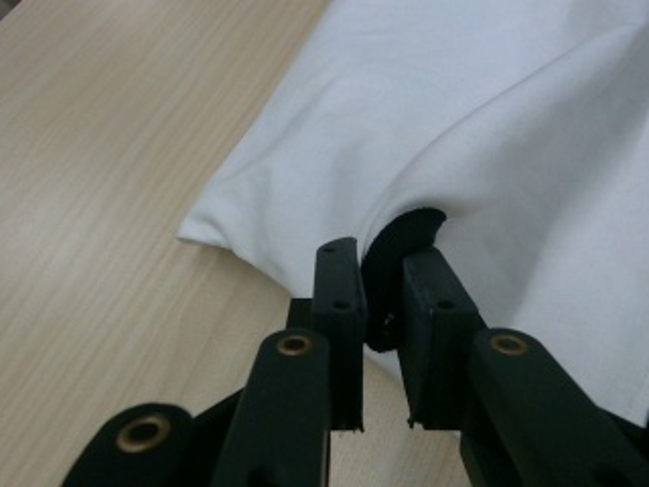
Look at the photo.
### Depth reading at the spot at <149, 134>?
10.1 inches

### What depth would a depth sensor at the camera report for the spot at <96, 412>?
7.3 inches

### Checking: how far is the spot at <422, 372> from my camera right now?
3.1 inches

### For this image, determine the depth of the spot at <570, 331>.
5.6 inches

### Find out if the spot at <189, 112> is farther than 5 inches from the camera
Reply YES or NO.
YES

